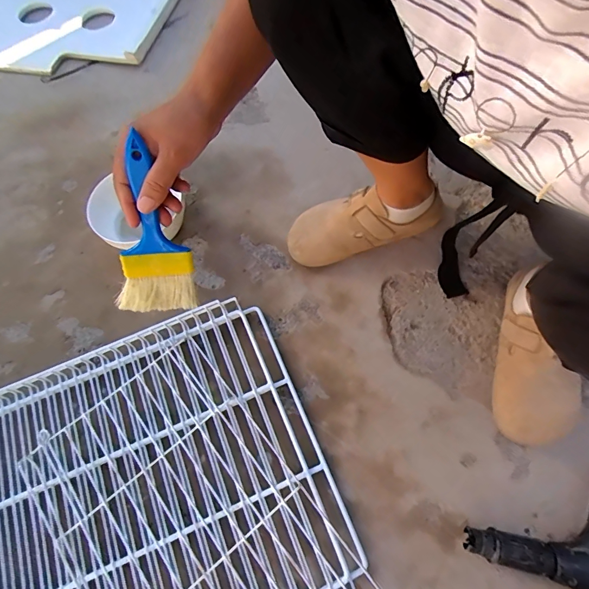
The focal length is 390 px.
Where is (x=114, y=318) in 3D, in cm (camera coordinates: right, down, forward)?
(-26.7, 3.6, 57.3)

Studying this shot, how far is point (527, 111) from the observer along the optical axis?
0.187m

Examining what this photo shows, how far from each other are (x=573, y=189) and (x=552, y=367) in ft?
1.228

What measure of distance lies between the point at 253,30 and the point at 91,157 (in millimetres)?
497

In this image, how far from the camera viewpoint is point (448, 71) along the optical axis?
0.706ft

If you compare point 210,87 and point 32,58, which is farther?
point 32,58

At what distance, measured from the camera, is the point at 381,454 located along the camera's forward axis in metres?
0.495

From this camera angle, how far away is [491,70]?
7.37 inches

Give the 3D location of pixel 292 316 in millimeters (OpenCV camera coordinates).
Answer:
(-3, 33, 575)

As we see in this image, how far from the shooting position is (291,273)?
0.608m

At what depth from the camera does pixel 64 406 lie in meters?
0.527

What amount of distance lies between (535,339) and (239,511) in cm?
41.4

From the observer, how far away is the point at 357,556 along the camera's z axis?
44.8 centimetres

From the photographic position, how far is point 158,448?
0.497m

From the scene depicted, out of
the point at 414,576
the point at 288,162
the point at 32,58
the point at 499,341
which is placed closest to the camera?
the point at 414,576

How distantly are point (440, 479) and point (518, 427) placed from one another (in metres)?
0.114

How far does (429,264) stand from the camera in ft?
1.981

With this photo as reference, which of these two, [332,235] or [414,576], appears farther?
[332,235]

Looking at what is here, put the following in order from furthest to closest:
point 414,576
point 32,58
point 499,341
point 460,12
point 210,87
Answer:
1. point 32,58
2. point 499,341
3. point 414,576
4. point 210,87
5. point 460,12

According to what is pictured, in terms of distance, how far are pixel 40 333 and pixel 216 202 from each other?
1.106 feet

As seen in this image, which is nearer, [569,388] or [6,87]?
[569,388]

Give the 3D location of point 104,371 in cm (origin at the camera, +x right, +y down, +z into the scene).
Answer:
(-26.4, 10.7, 53.7)

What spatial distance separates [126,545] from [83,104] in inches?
30.45
